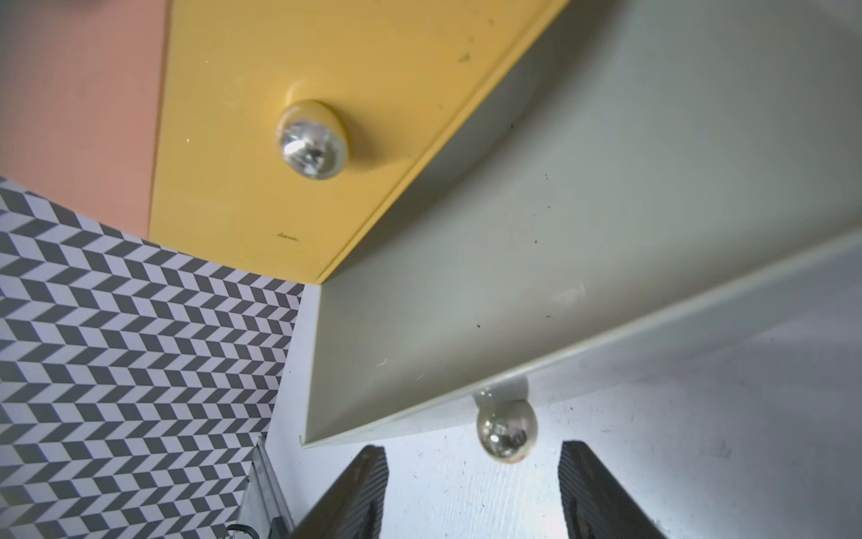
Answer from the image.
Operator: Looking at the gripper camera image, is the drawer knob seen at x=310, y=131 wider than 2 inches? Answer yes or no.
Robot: no
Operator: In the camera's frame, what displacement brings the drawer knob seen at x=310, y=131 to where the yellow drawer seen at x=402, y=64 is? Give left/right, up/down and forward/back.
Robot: right by 1.0 inches / up by 0.6 inches / back by 0.1 inches
